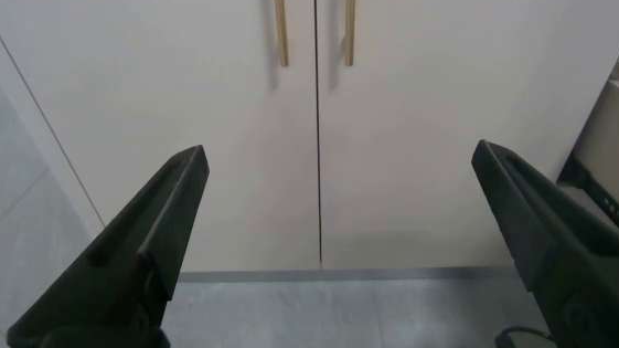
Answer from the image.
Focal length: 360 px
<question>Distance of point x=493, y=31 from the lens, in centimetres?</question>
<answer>~40.6 centimetres</answer>
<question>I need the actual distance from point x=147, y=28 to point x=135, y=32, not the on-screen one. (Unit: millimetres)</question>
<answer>~16 millimetres</answer>
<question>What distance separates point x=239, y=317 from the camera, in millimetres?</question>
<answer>~741 millimetres</answer>
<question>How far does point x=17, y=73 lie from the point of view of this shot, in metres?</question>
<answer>~0.441 metres</answer>
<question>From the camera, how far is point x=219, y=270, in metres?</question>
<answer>~0.688 metres</answer>
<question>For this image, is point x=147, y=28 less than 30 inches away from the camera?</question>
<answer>yes</answer>
